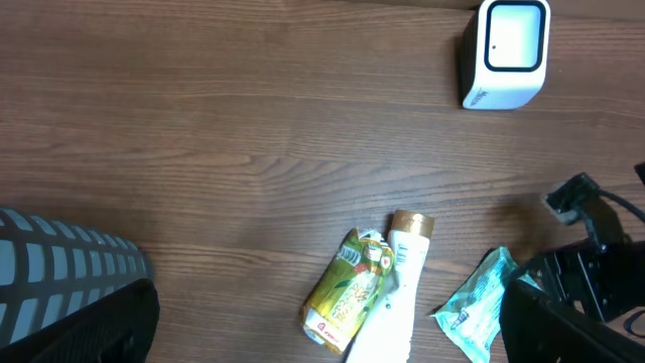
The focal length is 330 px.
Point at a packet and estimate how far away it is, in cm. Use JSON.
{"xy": [339, 304], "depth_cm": 36.0}
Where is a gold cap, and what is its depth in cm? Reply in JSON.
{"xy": [410, 222], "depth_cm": 37.7}
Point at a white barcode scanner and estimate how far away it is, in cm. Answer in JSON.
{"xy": [505, 41], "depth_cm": 39.8}
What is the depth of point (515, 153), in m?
0.45
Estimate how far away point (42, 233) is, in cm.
23.8
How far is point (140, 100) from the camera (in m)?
0.46
